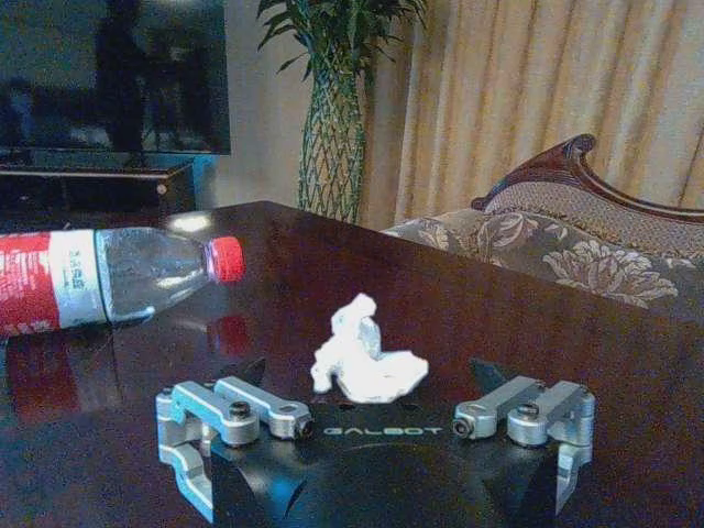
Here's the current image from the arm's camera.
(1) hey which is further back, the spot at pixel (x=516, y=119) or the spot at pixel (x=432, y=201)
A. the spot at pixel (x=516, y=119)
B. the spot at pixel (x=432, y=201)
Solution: B.
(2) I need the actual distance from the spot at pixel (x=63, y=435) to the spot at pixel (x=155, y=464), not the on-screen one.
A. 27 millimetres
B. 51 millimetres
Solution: B.
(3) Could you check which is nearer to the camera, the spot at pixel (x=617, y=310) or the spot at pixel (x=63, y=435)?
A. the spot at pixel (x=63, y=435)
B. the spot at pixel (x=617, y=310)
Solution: A.
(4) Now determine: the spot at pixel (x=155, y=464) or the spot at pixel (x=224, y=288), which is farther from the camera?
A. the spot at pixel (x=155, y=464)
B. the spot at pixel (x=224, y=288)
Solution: B.
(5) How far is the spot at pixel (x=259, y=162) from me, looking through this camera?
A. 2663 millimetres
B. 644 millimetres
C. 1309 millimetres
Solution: A.
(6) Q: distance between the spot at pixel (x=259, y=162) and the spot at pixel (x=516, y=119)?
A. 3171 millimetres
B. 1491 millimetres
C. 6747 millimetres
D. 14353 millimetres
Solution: B.
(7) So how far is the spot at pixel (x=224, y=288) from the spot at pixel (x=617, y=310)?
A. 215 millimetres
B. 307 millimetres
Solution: B.
